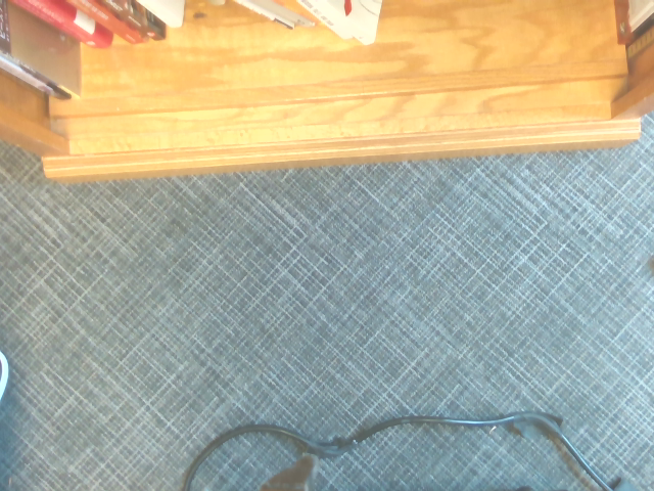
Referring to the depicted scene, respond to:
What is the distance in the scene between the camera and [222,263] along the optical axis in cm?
93.3

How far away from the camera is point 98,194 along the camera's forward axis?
93.9cm

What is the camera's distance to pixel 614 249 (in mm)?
924

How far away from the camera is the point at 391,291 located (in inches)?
36.53

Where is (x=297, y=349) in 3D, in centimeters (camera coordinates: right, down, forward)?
(-4.6, 16.4, 92.7)

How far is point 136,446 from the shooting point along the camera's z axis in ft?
3.039

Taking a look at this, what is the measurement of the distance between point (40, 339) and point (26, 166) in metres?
0.261

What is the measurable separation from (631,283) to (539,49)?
0.370 metres

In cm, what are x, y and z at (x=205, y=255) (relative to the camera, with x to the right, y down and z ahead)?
(-18.5, 2.3, 93.4)

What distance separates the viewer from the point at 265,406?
0.925m

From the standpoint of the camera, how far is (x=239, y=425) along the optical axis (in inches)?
36.39

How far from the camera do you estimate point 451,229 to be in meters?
0.930

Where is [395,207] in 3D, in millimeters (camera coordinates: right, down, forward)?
(102, -49, 932)

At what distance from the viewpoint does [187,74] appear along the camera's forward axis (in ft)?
2.769

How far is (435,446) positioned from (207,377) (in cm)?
35.1

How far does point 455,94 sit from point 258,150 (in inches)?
11.07

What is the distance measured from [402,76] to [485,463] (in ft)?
1.869

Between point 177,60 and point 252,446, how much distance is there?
56.2cm
